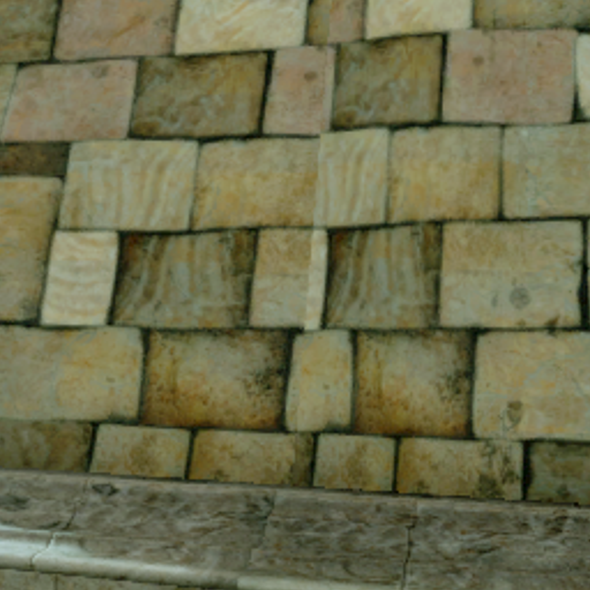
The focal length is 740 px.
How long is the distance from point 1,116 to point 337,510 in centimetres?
193

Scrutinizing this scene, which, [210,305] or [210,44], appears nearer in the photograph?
[210,305]

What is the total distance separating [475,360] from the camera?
6.81 feet

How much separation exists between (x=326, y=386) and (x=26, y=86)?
1640 millimetres

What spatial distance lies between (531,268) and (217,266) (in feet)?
3.25

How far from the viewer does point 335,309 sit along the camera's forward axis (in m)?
2.25

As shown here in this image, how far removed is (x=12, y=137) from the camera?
2824 mm

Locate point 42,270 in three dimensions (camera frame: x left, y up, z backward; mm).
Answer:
(841, 86, -2640)

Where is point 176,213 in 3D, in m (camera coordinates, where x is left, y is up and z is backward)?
(0.38, 0.28, -2.52)

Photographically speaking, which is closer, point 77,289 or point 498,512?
point 498,512

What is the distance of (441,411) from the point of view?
2076 millimetres

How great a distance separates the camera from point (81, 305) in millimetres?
2555

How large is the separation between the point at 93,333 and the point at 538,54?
1689mm

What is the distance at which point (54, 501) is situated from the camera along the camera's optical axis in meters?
2.22

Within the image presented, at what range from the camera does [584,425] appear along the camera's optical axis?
1.94 metres

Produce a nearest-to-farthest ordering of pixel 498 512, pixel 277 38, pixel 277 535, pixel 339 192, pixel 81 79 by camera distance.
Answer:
1. pixel 498 512
2. pixel 277 535
3. pixel 339 192
4. pixel 277 38
5. pixel 81 79

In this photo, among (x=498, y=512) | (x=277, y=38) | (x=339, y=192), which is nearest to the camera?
(x=498, y=512)

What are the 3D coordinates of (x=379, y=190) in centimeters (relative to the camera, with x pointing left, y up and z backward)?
(-28, 33, -230)

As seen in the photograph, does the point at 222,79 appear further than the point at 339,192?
Yes

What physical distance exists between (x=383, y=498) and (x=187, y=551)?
1.70ft

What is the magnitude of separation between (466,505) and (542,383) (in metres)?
0.40

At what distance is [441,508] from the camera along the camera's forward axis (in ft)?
6.20

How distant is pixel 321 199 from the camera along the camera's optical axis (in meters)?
2.35
